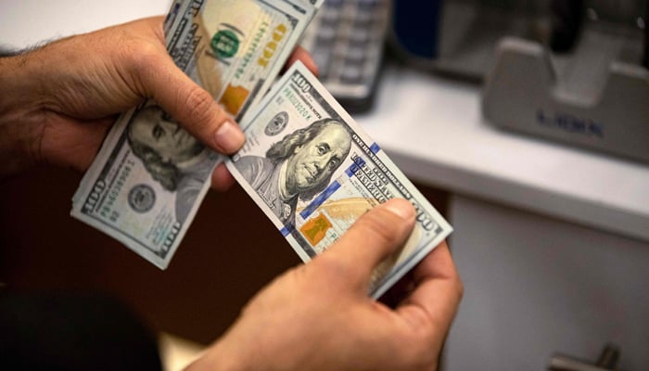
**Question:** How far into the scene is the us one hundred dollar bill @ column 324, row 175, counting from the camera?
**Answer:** 61.9 cm.

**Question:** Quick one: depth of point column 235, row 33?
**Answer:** 64.1 cm.

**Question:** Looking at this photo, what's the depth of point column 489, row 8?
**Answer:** 72.4 cm.

